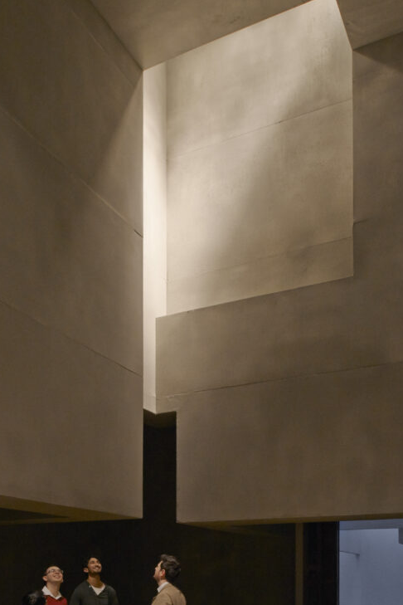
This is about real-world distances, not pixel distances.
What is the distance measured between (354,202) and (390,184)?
1.39ft

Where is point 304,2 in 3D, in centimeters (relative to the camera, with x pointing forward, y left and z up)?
(899, -116, 338)

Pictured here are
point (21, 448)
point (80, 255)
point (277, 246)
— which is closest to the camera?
point (21, 448)

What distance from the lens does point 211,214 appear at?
1029cm

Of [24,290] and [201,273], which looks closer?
[24,290]

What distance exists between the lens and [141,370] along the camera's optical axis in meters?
8.94

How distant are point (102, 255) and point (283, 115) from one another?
10.9 feet

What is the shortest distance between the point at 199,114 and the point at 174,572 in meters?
6.73

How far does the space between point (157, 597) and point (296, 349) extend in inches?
139

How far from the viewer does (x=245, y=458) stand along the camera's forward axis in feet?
28.1

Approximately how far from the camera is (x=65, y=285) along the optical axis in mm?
7635

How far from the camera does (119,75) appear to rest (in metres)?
9.26

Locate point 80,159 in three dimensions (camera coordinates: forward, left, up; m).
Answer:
(8.23, 1.29, 1.51)

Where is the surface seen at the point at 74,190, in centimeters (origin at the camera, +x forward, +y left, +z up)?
(803, 133, 116)

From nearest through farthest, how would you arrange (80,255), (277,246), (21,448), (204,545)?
1. (21,448)
2. (80,255)
3. (277,246)
4. (204,545)

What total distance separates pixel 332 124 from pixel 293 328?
2756 mm

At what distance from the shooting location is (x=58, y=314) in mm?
7477

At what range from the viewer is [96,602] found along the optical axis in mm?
6714

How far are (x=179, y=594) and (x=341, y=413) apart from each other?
2952mm

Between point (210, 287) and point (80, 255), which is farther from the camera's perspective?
point (210, 287)

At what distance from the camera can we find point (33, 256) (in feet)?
23.6

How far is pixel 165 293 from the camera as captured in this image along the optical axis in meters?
10.3

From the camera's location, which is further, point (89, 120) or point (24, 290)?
point (89, 120)
